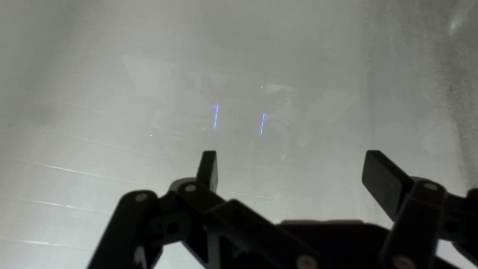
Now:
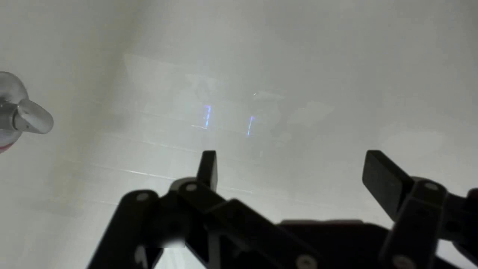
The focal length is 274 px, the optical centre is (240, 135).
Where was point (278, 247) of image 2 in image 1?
on the gripper
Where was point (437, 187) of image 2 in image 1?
on the gripper
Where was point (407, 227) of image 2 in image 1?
on the gripper
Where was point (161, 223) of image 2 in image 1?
on the gripper
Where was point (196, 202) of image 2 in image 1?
on the gripper
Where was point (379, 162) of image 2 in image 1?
on the gripper
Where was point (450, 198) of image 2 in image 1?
on the gripper
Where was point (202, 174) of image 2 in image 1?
on the gripper
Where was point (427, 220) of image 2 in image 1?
on the gripper
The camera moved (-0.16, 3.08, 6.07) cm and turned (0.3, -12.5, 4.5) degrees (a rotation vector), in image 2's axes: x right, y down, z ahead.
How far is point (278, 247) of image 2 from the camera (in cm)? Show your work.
Match in image 1: it moves with the camera, so can't triangulate
Depth by eye ≈ 7.5 cm
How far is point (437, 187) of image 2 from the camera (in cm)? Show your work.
Match in image 1: it moves with the camera, so can't triangulate
Depth by eye ≈ 11.6 cm
